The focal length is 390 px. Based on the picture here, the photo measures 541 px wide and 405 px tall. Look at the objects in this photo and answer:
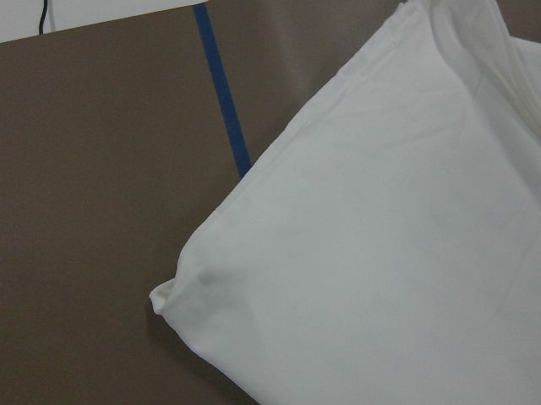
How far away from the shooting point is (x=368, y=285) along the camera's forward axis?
254 mm

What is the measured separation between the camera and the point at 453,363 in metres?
0.242

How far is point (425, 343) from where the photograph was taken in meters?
0.245

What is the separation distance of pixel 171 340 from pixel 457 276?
18.8cm

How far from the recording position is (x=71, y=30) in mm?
300

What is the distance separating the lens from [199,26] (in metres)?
0.305

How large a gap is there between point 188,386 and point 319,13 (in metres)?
0.286

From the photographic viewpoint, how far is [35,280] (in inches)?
9.75

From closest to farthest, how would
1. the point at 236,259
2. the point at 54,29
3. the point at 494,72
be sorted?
1. the point at 236,259
2. the point at 494,72
3. the point at 54,29

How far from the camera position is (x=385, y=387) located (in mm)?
237

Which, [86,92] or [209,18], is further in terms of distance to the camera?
[209,18]

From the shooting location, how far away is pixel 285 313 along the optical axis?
248 millimetres

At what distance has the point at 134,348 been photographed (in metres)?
0.239

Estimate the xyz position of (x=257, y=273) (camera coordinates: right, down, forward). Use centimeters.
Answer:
(-0.9, 4.5, 25.4)

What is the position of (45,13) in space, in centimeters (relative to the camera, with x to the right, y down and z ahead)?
(-24.0, -20.4, 41.6)

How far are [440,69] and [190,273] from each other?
241 mm

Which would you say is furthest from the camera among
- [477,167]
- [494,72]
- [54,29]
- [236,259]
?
[54,29]

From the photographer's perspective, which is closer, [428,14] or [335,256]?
[335,256]

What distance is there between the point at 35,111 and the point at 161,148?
95mm

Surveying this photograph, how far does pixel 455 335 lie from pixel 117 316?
0.211m

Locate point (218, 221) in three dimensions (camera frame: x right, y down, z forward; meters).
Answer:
(-0.035, 0.011, 0.263)

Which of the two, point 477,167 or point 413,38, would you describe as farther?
point 413,38

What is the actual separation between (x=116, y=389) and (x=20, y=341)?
0.217 feet
